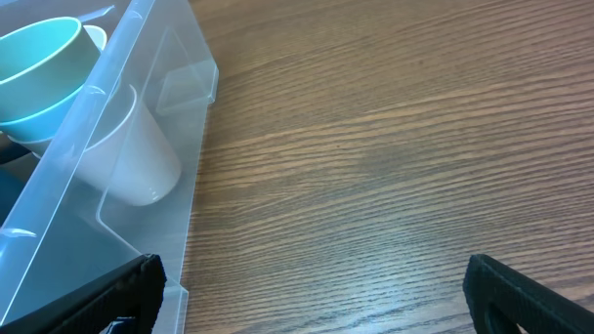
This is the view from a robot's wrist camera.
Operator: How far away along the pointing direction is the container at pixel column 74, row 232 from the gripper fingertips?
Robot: 1.5 in.
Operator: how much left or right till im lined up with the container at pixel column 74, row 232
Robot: Left 4.1 in.
